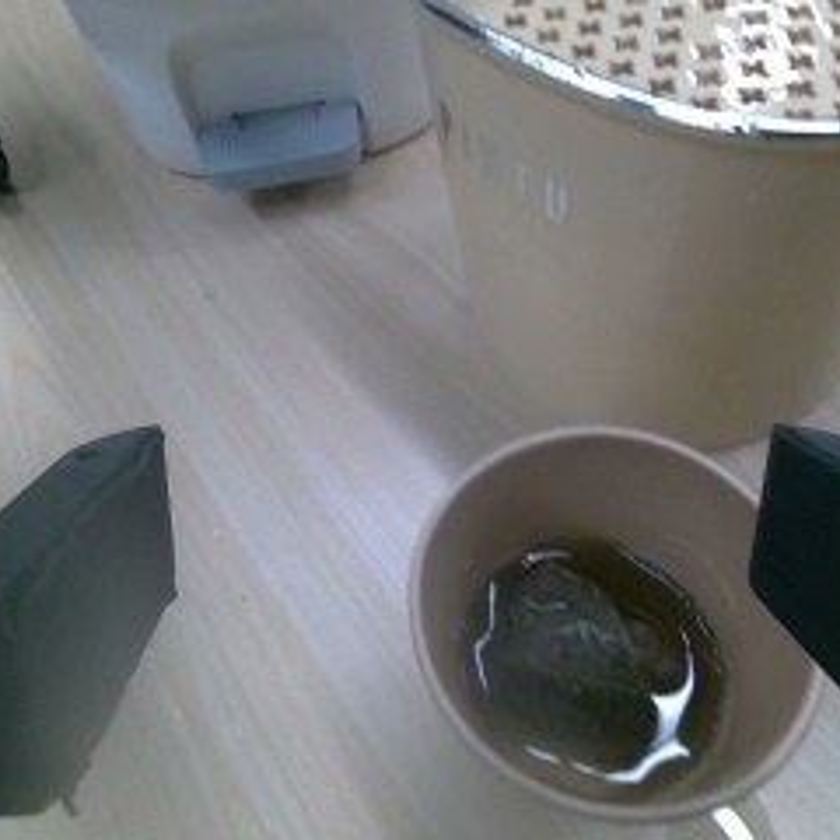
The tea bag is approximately 3.9 cm in width.
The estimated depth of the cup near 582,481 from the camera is 16.9 cm.
